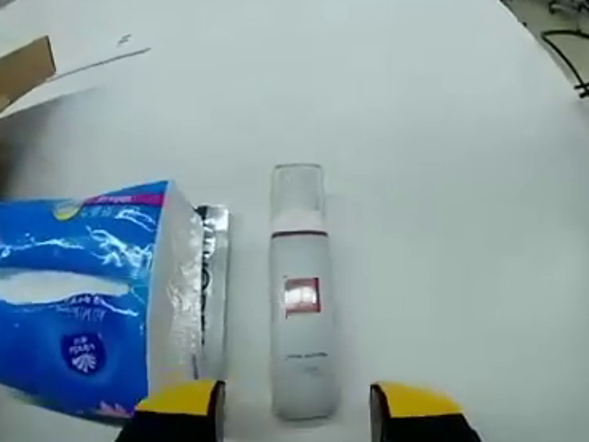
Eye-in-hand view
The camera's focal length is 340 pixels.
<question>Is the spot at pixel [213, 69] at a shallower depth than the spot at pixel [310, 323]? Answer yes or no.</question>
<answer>no</answer>
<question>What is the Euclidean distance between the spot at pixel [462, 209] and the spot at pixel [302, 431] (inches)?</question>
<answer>Around 6.2 inches, point to point.</answer>
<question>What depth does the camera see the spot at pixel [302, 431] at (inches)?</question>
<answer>5.5 inches.</answer>
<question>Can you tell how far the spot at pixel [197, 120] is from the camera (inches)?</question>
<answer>The depth is 9.2 inches.</answer>
